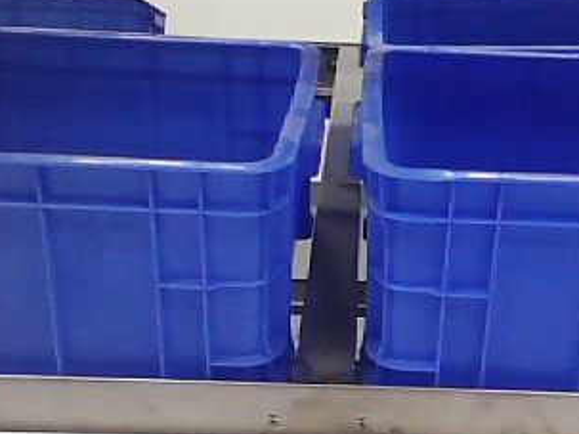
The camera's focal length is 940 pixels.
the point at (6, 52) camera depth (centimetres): 84.8
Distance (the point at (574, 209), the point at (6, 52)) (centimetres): 53.1
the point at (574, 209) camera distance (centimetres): 53.4
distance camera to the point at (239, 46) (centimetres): 82.9
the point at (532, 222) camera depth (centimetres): 53.9
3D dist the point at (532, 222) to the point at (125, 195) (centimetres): 23.7
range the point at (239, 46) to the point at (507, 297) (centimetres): 37.4
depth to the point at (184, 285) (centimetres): 57.5
